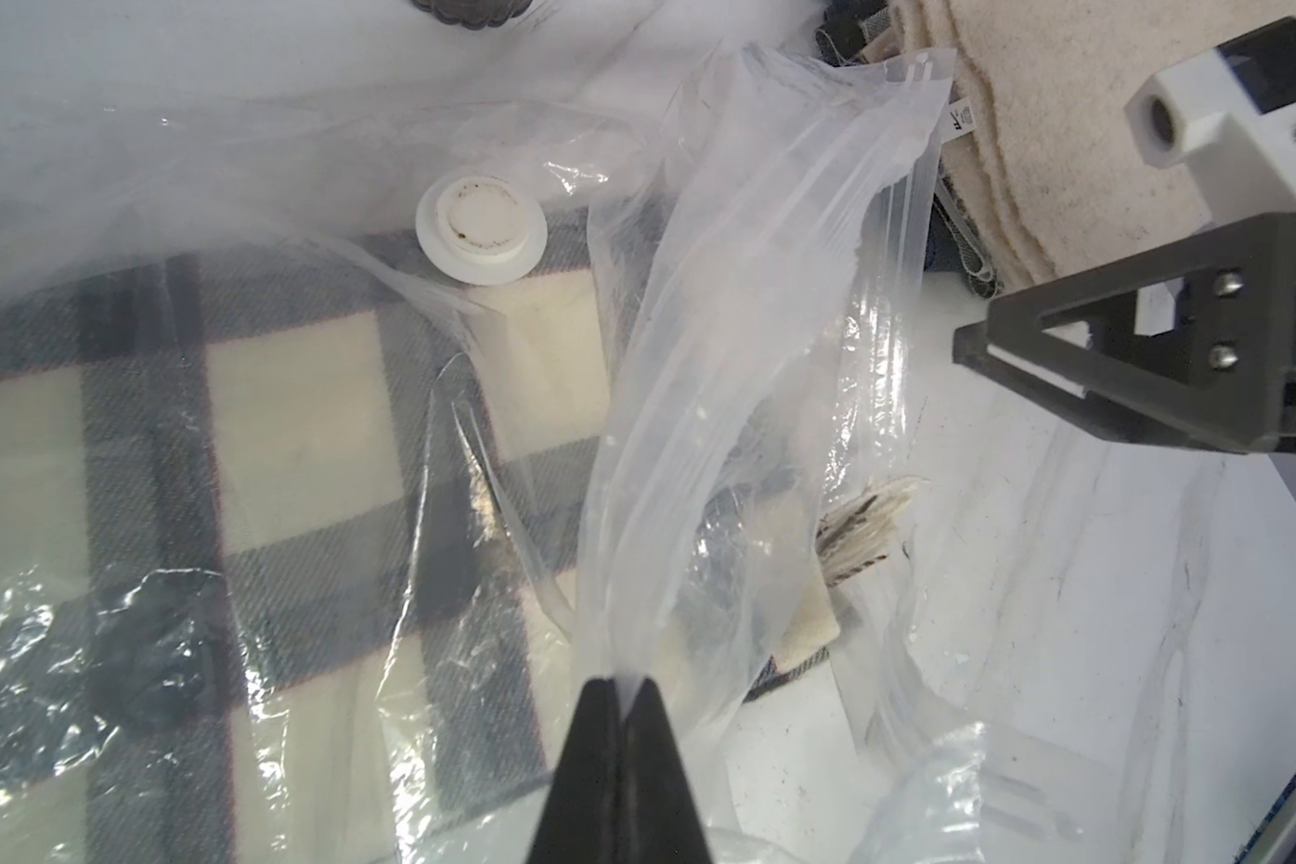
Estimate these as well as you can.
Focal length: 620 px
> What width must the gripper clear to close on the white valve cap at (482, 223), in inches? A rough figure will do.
~3 inches
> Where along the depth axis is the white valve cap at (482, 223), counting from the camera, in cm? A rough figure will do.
~33 centimeters
